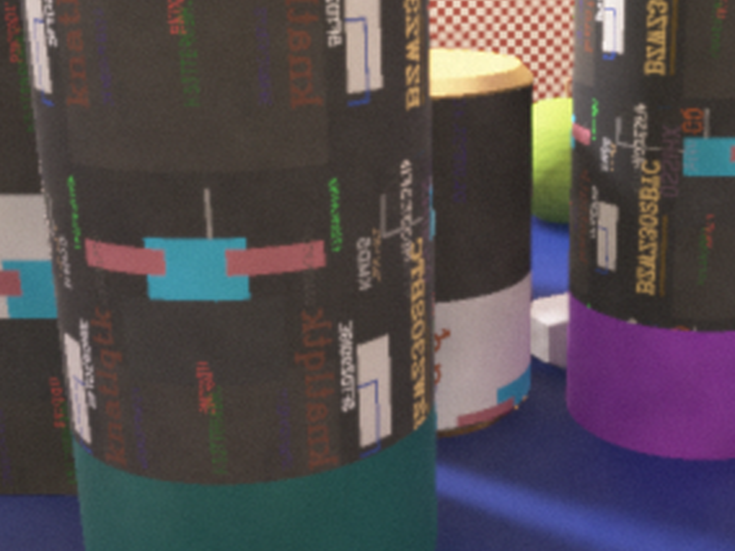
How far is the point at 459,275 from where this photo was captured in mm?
325

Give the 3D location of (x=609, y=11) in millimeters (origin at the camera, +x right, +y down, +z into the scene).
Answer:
(66, -72, 300)

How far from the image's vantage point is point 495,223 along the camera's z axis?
0.326m

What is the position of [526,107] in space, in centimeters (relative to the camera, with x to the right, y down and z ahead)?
(4.7, -5.0, 32.7)

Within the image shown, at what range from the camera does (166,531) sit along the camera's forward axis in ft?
0.813

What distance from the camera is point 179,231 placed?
0.734 ft

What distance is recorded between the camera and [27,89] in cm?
28.4

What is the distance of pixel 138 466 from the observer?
0.806ft

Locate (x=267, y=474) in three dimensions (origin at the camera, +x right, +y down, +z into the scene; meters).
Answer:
(-0.021, 0.042, 0.240)

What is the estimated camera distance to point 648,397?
32.3cm

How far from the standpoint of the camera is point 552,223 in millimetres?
563

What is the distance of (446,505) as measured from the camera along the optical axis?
306mm
